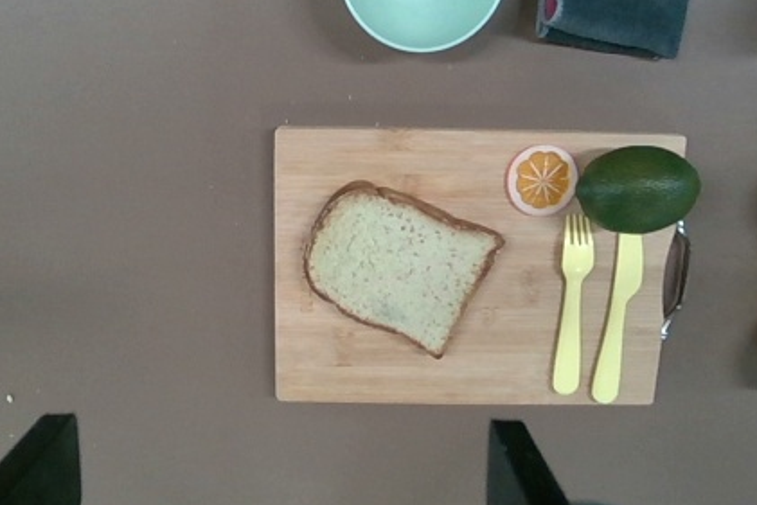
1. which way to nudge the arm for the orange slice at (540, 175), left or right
right
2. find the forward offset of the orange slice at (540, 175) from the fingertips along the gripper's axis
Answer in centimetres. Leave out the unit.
39.4
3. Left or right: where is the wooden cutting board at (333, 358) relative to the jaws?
right
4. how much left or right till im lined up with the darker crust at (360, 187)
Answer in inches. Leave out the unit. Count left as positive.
-1.4
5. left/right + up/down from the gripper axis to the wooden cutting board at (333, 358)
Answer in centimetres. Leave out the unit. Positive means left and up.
-1.3, -14.0
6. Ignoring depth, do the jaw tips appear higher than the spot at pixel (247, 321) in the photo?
no
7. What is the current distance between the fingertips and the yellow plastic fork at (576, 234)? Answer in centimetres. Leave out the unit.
44.8
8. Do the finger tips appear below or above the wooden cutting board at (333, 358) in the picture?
below
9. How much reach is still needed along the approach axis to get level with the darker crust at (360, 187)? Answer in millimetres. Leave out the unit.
391
